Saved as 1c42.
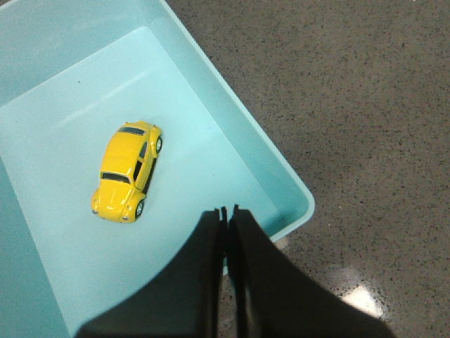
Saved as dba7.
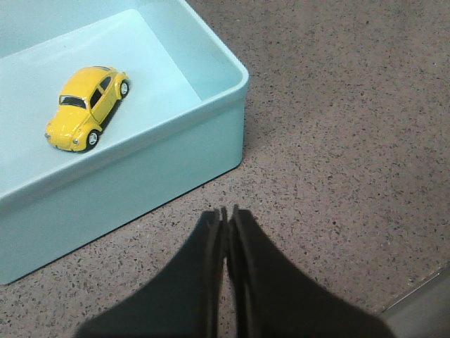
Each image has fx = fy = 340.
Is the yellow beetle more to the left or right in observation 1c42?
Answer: left
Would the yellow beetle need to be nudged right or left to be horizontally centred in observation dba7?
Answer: right
